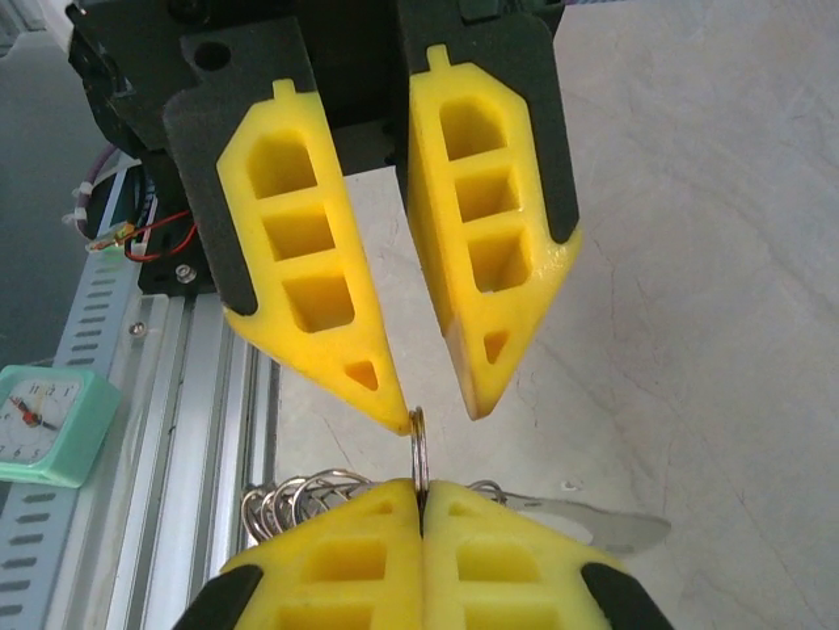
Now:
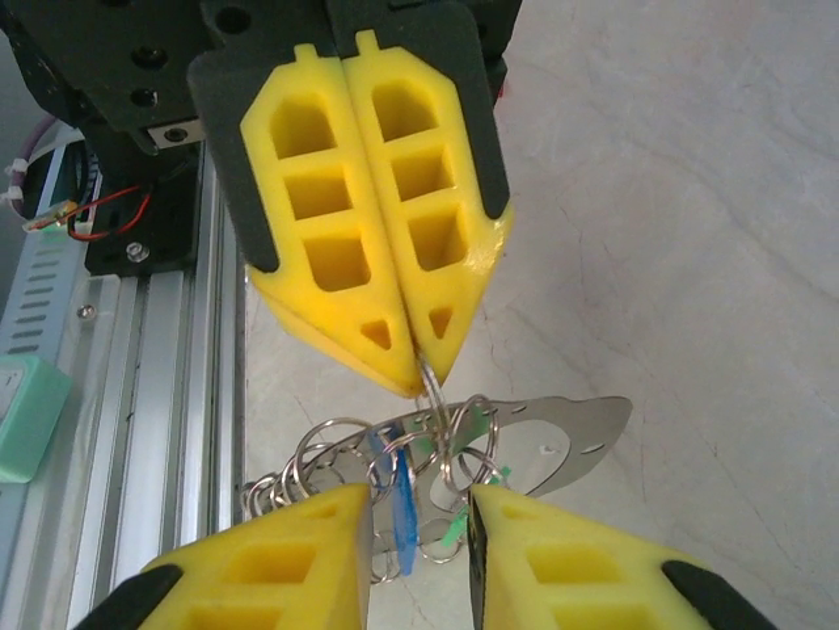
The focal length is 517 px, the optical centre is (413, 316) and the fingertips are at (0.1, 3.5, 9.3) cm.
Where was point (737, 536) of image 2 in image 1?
[761, 588]
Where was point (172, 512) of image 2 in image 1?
[206, 523]
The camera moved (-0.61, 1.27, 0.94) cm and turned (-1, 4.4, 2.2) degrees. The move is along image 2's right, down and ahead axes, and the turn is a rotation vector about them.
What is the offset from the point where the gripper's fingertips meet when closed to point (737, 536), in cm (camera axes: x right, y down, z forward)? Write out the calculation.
Match in image 1: (761, 588)
Lens distortion: small
With the camera's turn undone = (761, 588) rotated by (1, -4.4, -2.2) degrees = (713, 552)
Shift in x = 713 - 737 = -24 px
Pixels from centre = 713 - 413 = 300 px
Depth = (focal length * move right - pixels from centre * move ahead) / shift = (517 * (-0.61) - 300 * 0.94) / (-24) = (-315.37 - 282) / (-24) = -597.37 / (-24) = 24.9 cm
Right of the camera ≈ 15.8 cm
Down from the camera ≈ 10.7 cm
From the fingertips = (right, down, depth) - fingertips = (15.8, 10.7, 24.9) - (0.1, 3.5, 9.3) = (15.7, 7.2, 15.6) cm
Would closing now pinch that exact spot? no
